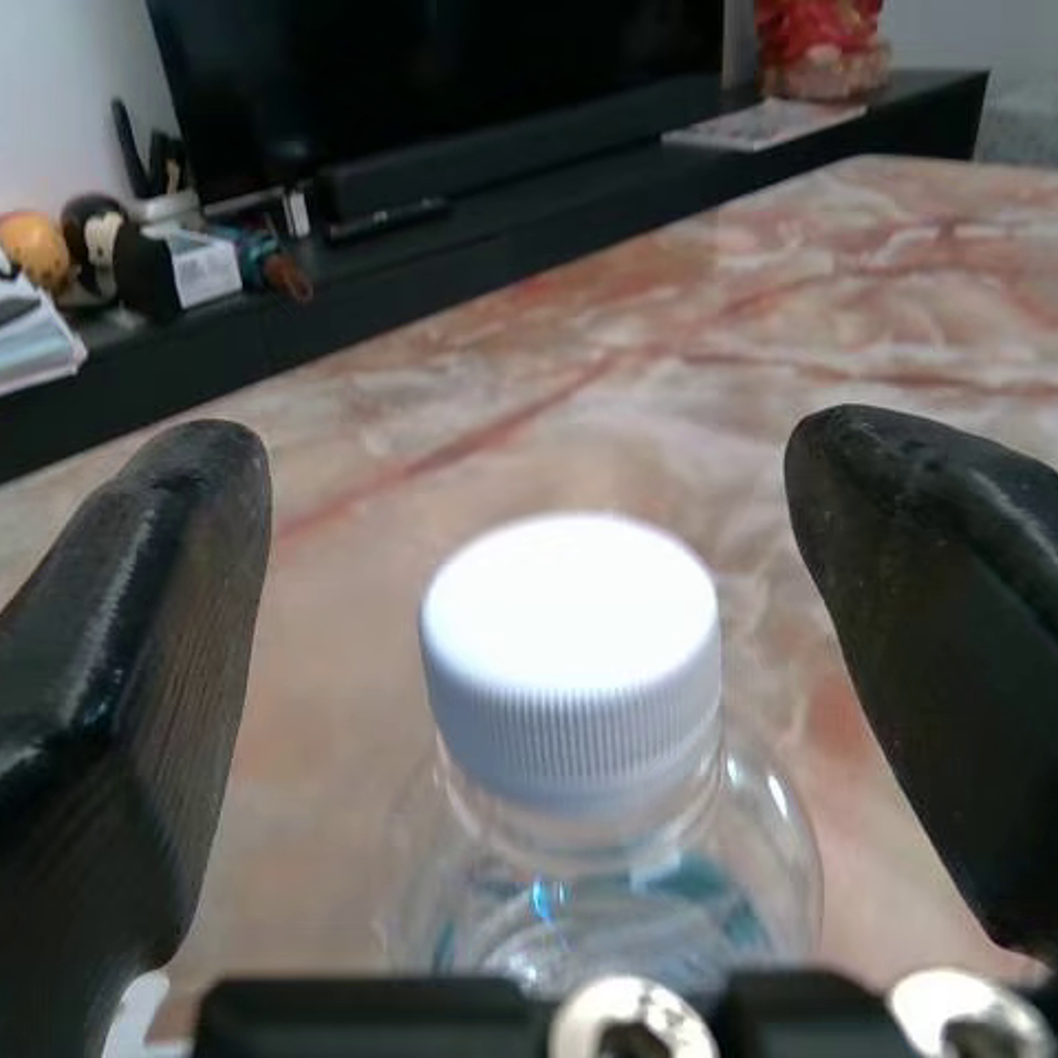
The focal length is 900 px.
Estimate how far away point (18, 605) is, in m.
0.065
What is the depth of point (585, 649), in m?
0.079
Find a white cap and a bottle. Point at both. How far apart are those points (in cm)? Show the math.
White cap: at (571, 627), depth ≈ 8.1 cm
Bottle: at (552, 810), depth ≈ 8.4 cm
Difference across the image ≈ 1.8 cm
Depth difference = 8.4 - 8.1 = 0.3 cm
Total distance = √(difference across the image² + depth difference²) = √(1.8² + 0.3²) = 1.8 cm
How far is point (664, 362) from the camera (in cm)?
43.0
